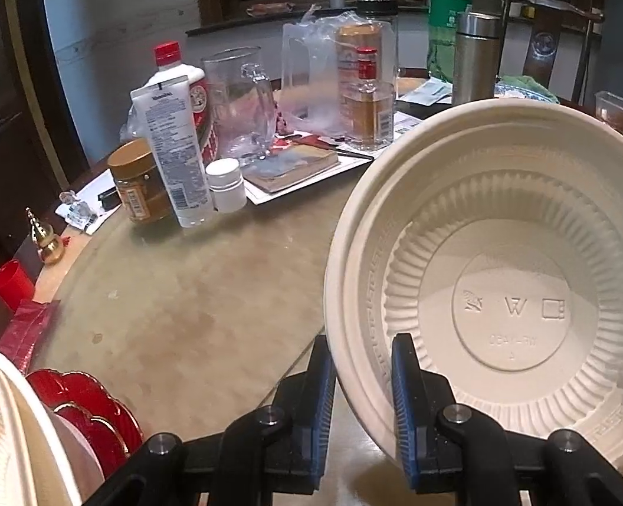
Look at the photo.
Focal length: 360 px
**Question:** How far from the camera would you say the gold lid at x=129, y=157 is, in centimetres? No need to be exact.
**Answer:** About 35 cm.

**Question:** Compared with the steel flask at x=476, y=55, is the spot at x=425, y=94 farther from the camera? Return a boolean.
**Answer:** True

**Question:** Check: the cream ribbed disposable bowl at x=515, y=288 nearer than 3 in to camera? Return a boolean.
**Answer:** False

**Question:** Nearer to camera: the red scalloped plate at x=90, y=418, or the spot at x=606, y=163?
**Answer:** That would be the spot at x=606, y=163.

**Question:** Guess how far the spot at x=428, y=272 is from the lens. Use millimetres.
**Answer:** Roughly 147 mm.

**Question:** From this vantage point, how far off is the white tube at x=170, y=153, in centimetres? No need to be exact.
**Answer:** That's 32 cm.

